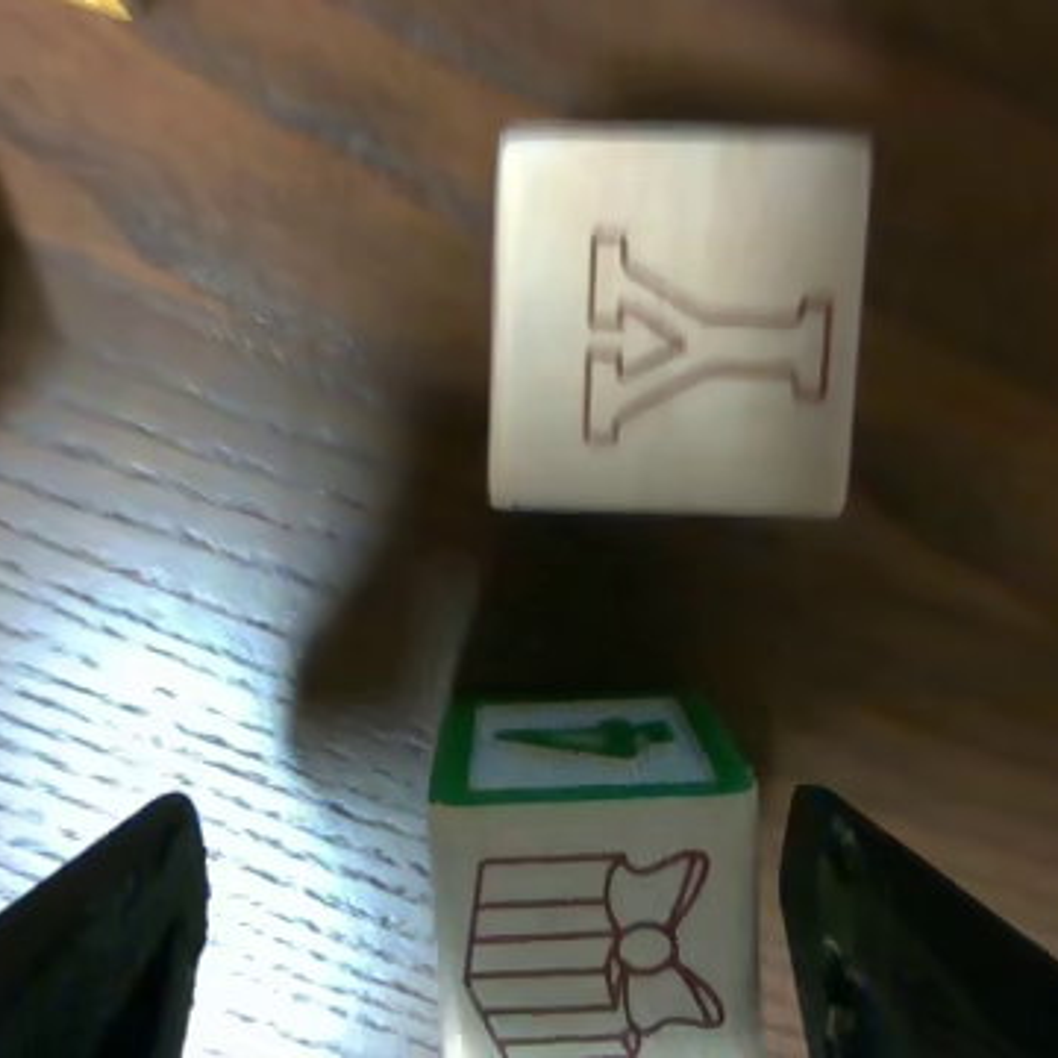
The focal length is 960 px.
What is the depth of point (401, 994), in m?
0.120
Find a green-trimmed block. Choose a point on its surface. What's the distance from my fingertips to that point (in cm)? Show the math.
Where the fingertips would meet: pixel (474, 875), depth ≈ 9.5 cm
Green-trimmed block: pixel (595, 886), depth ≈ 8.6 cm
Forward = object depth - fingertip depth = 8.6 - 9.5 = -0.9 cm
Right of the fingertips ≈ 1.1 cm
Down from the fingertips ≈ -0.2 cm
Distance = sqrt(forward^2 + right^2 + down^2) = sqrt((-0.9)^2 + 1.1^2 + (-0.2)^2) = 1.4 cm
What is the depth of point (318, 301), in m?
0.106
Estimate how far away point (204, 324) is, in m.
0.107
